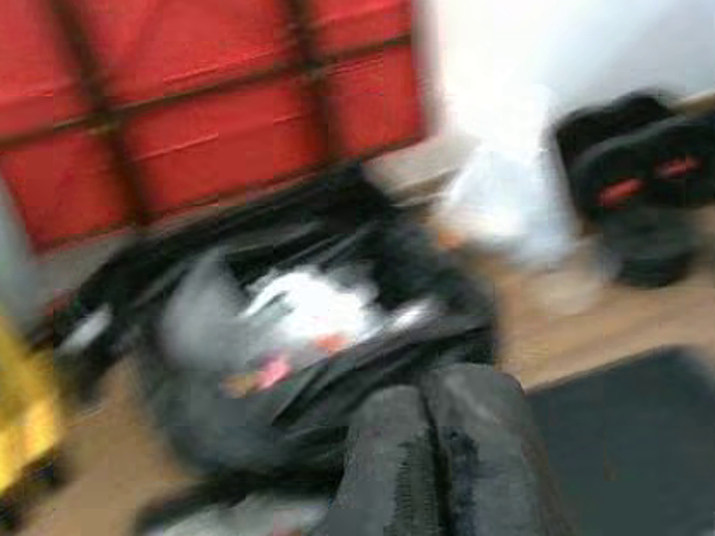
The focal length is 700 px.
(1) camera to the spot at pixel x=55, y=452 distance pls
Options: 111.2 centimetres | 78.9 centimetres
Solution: 111.2 centimetres
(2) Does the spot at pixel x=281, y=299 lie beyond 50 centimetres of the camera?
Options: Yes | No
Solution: Yes
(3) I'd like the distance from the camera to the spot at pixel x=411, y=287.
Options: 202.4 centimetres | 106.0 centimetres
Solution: 106.0 centimetres
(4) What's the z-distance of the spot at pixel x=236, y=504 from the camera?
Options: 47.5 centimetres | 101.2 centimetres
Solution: 101.2 centimetres
